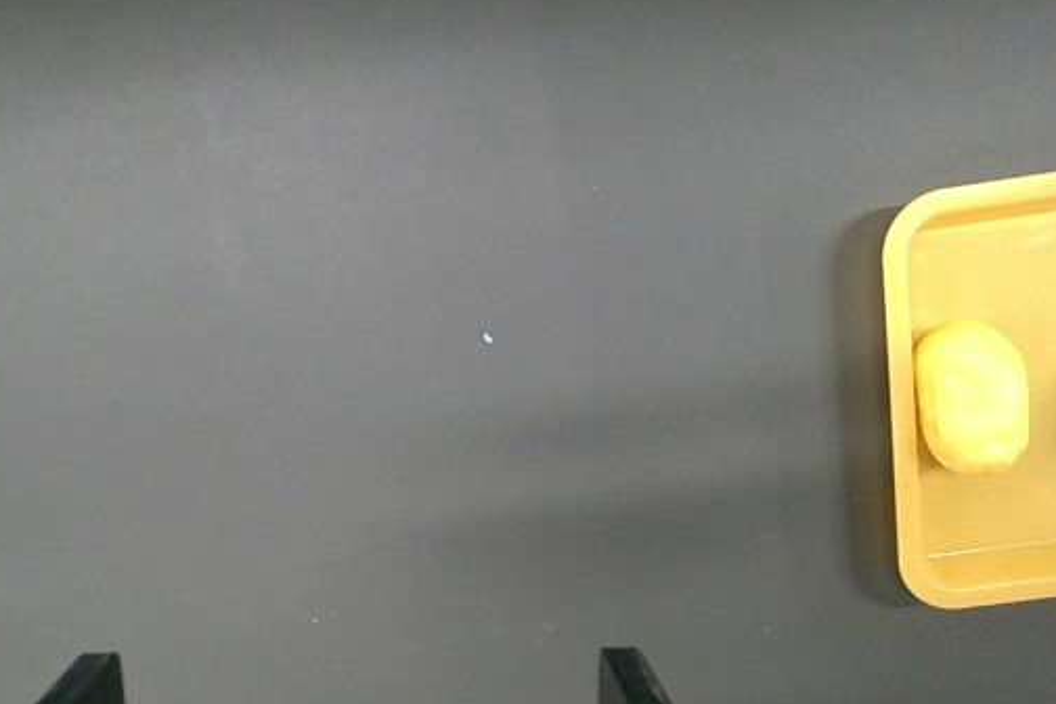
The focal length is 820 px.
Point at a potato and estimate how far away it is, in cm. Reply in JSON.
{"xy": [973, 394], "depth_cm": 46.4}
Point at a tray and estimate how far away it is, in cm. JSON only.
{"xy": [906, 411], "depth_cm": 49.3}
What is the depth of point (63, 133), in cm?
50.9
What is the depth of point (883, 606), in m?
0.54
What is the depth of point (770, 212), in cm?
50.4
